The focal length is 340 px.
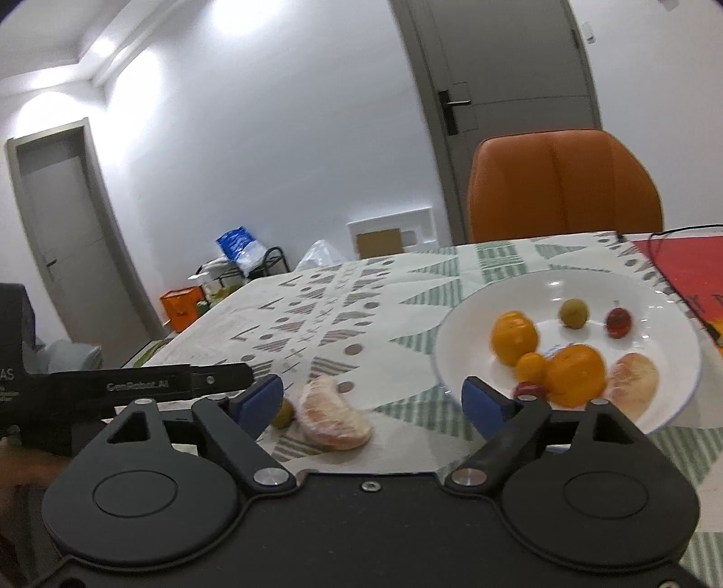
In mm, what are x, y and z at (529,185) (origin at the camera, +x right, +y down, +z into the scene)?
(345, -248, 652)

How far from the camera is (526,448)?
6.6cm

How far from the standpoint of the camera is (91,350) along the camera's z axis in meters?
1.159

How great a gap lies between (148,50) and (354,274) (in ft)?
8.400

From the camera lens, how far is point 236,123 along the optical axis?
5.521 feet

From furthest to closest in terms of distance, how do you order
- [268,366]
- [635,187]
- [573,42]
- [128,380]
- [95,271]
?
1. [95,271]
2. [573,42]
3. [635,187]
4. [268,366]
5. [128,380]

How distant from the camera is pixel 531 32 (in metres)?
1.090

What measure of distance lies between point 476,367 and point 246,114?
1960 mm

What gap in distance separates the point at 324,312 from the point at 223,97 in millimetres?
1895

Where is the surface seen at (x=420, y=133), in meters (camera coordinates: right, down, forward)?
(0.238, -0.808, 1.502)

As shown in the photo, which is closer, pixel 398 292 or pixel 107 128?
pixel 398 292

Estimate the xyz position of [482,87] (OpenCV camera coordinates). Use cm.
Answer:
(52.7, -100.1, 130.5)

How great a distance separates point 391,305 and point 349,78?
5.051 ft

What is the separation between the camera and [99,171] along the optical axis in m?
1.813

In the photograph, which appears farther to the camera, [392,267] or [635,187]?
[635,187]

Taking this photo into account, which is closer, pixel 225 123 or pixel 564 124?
pixel 564 124

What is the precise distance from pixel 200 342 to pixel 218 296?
1.823 meters

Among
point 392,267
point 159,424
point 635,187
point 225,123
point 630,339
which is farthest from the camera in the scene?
point 225,123

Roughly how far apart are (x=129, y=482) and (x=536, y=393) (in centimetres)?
20.9

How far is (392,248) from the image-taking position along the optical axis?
5.780 ft

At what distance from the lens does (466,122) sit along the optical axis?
1415 mm

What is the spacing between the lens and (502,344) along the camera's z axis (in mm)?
239

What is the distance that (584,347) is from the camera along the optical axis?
18.5 centimetres
